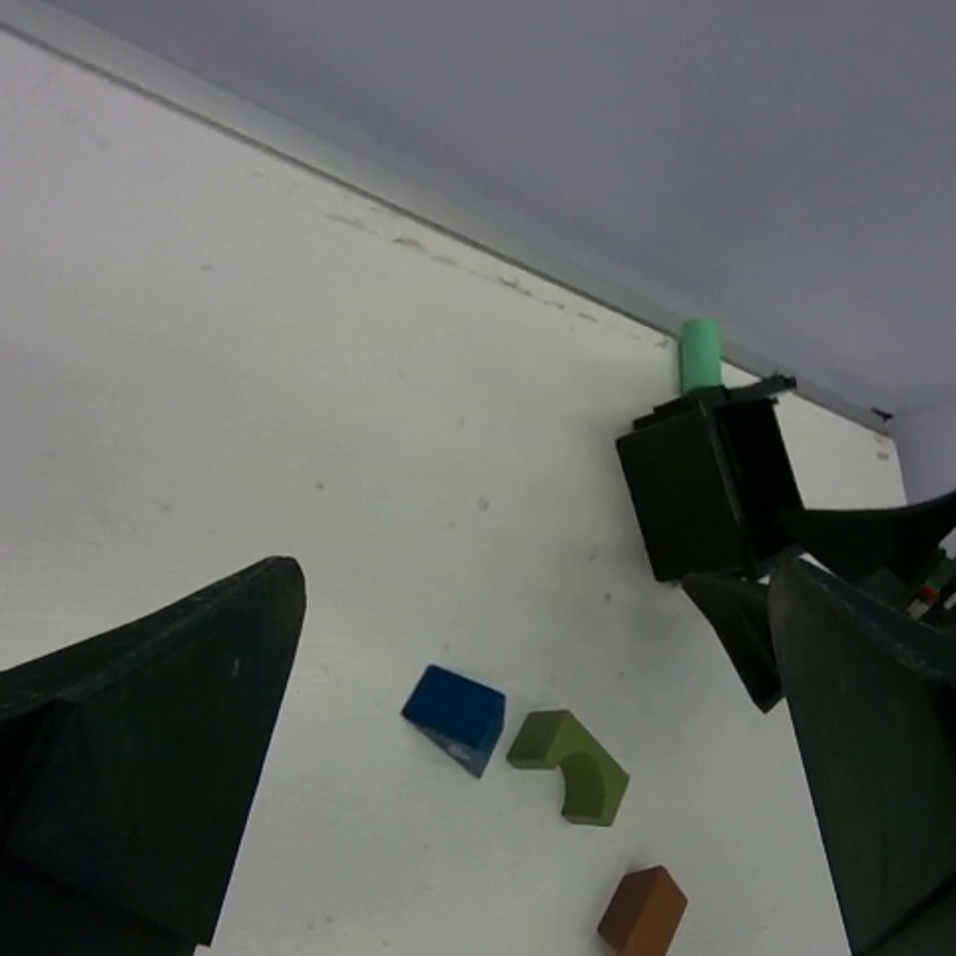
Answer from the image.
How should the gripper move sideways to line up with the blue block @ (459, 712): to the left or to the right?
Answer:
Left.
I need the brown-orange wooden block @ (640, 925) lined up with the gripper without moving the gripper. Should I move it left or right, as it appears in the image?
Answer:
Left.
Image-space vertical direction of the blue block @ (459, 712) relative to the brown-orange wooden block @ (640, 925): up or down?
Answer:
Up.
